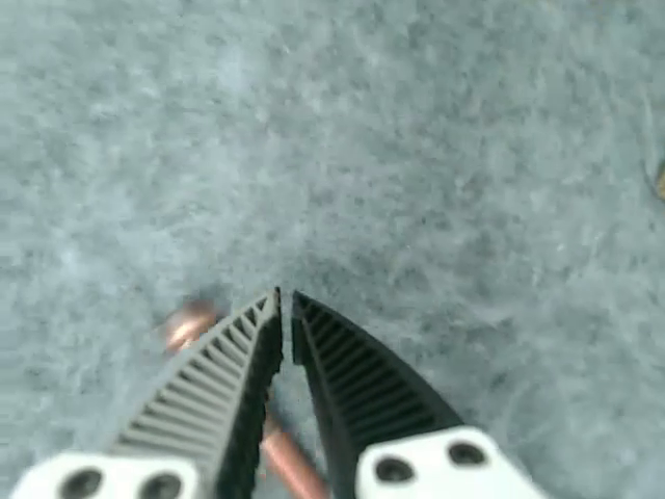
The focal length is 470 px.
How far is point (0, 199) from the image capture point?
0.15 meters

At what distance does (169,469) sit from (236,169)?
10.0 cm

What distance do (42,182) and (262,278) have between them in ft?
0.24

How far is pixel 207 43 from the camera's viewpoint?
0.489ft

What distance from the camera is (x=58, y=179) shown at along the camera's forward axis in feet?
0.48

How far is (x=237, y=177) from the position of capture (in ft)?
0.50

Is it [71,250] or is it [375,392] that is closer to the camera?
[375,392]

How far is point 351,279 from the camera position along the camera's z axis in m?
0.15

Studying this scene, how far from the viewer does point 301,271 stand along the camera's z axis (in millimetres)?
154

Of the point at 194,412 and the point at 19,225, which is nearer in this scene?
the point at 194,412

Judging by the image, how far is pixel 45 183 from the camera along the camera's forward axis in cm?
14.6

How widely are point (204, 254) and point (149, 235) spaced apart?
0.02m

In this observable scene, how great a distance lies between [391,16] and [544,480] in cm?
16.6

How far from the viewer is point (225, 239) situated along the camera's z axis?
151mm

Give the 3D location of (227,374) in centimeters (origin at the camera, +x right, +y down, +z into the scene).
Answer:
(-2.2, 2.5, 9.6)

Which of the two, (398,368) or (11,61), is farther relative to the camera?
(11,61)

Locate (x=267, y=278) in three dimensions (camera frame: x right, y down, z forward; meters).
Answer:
(-0.021, 0.008, 0.152)

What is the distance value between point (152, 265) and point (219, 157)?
0.133 ft

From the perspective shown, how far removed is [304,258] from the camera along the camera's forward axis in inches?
6.05

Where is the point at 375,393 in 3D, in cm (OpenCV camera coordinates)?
(0.9, 2.8, 9.3)
